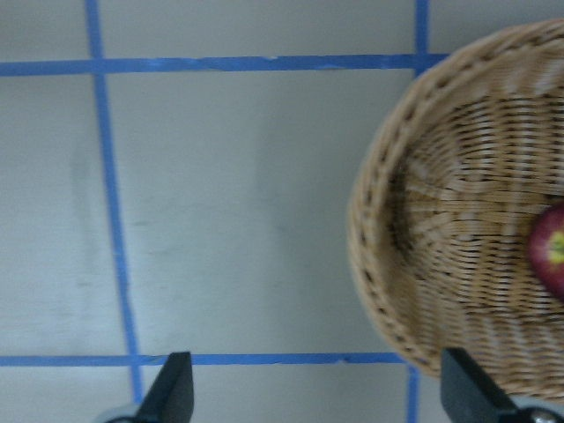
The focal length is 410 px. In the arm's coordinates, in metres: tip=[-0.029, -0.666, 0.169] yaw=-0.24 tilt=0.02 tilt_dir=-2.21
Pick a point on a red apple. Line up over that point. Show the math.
Red apple: pixel (547, 235)
Where the gripper would land: (301, 256)
Error right in the image ≈ 0.181 m
Error up in the image ≈ 0.017 m
Image right, in the arm's axes = (cos(yaw), sin(yaw)) = (cos(-0.24), sin(-0.24)) = (0.971, -0.238)
Image up, in the arm's axes = (-sin(yaw), cos(yaw)) = (0.238, 0.971)
Move = error right · image right + error up · image up = 0.181 · (0.971, -0.238) + 0.017 · (0.238, 0.971) = (0.180, -0.027) m
Target = tip + move = (-0.029, -0.666) + (0.180, -0.027) = (0.151, -0.693) m
Length of the move = √(0.180² + (-0.027)²) = 0.182 m
Lined up before moving (within 0.02 m)? 0.182 ≥ 0.02, so no
